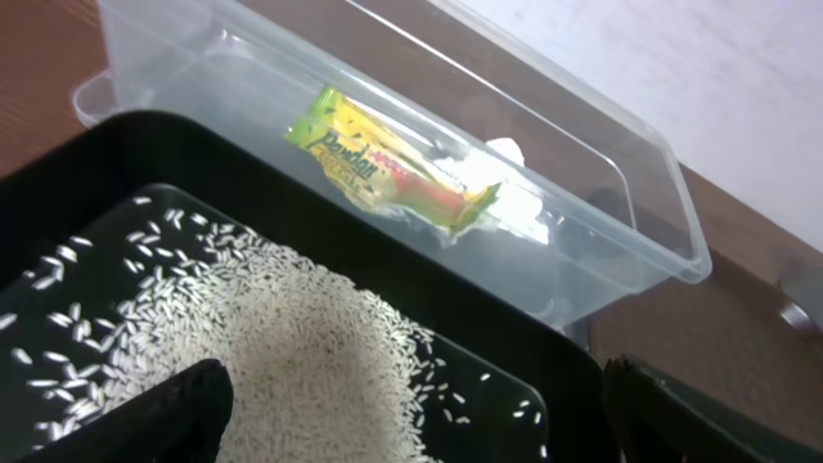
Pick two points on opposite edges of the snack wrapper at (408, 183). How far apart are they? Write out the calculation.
Physical size ~ 9.9 cm
Endpoints: (299, 120), (474, 222)
Apparent size = sqrt((474 - 299)**2 + (222 - 120)**2) = 203 px
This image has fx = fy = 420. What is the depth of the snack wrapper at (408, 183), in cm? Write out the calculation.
Distance from the camera = focal length * physical size / apparent size = 420 * 9.9 / 203 = 20.5 cm
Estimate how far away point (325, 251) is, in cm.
21.7
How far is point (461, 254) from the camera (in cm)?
23.0
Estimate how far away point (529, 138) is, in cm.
30.6
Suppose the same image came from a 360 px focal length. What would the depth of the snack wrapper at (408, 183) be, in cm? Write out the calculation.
Distance from the camera = focal length * physical size / apparent size = 360 * 9.9 / 203 = 17.6 cm
